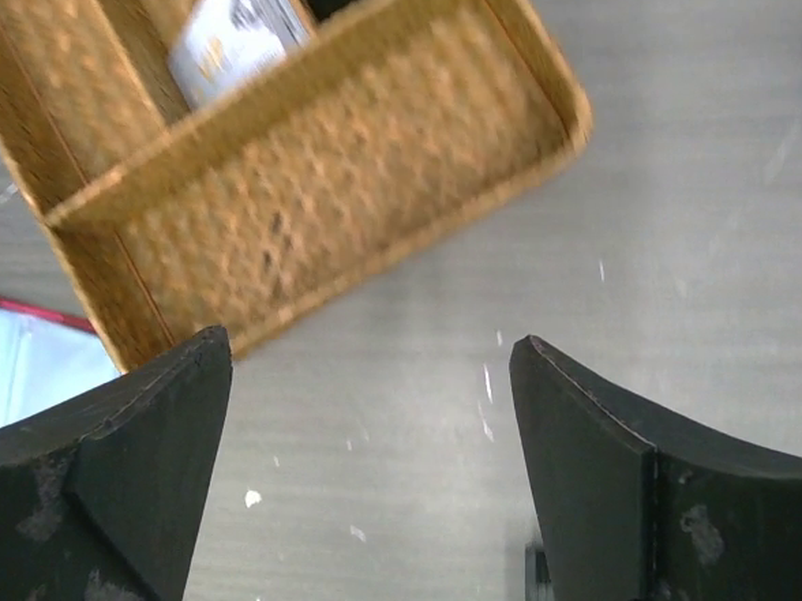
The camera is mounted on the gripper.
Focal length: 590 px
Distance from the claw tips to the woven tray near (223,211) is estimated at 21.5 cm.
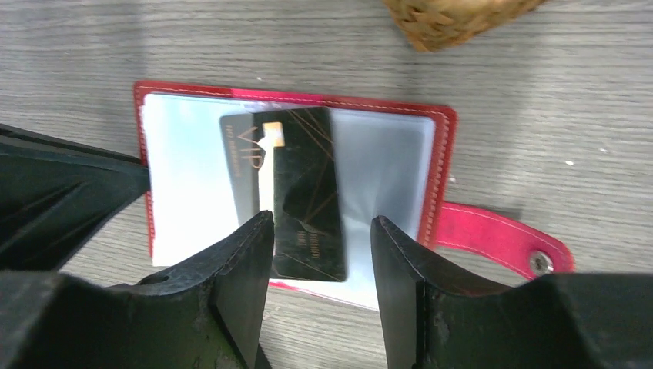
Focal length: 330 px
Distance from the claw tips to the woven tray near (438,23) is estimated at 9.1 cm.
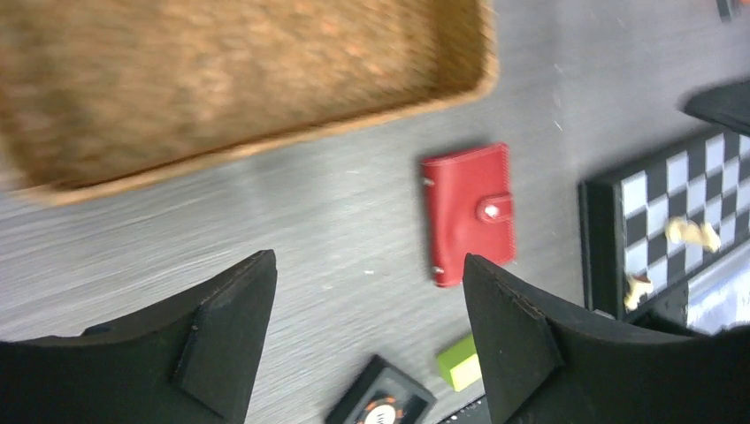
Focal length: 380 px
Distance from the claw tips to the green block is estimated at 22.5 cm.
